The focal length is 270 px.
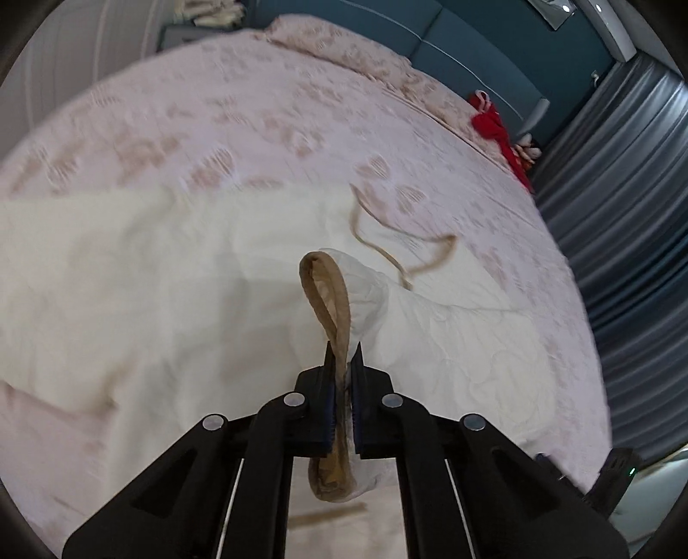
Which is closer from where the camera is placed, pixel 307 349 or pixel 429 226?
pixel 307 349

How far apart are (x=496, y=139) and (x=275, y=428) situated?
5.027ft

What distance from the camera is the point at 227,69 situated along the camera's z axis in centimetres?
43.7

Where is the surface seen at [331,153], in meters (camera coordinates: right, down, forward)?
(-0.021, -0.209, 0.402)

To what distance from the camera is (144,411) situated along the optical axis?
115 millimetres

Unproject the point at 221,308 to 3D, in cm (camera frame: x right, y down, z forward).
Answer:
(-8.9, 2.1, 17.7)

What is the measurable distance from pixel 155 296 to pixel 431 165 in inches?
24.38

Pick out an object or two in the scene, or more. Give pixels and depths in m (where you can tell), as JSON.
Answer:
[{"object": "tan-trimmed cuff", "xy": [326, 283]}, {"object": "pink floral bed", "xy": [267, 128], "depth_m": 0.364}, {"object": "tan neckline", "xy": [404, 254], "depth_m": 0.343}, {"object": "blue headboard", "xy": [430, 47]}, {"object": "cream quilted garment", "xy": [128, 293], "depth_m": 0.141}]

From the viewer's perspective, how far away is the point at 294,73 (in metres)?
0.571

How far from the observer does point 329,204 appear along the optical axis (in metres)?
0.278

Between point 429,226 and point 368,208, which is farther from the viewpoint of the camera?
point 429,226

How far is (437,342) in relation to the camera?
250 mm

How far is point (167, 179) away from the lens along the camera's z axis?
23.4 cm

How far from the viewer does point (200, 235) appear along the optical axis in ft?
0.645

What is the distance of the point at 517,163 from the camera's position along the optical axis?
118.2cm

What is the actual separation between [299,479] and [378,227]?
296 millimetres

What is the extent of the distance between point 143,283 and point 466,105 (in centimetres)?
146.9

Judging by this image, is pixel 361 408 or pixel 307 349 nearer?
pixel 361 408
